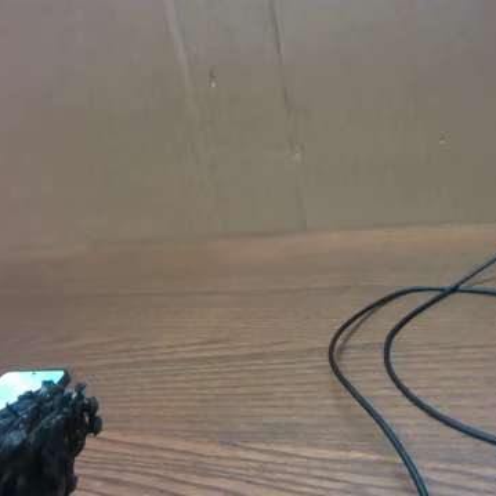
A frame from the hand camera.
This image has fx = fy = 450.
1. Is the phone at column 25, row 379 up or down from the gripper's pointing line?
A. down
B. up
A. down
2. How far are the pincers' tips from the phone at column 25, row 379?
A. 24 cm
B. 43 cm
B. 43 cm
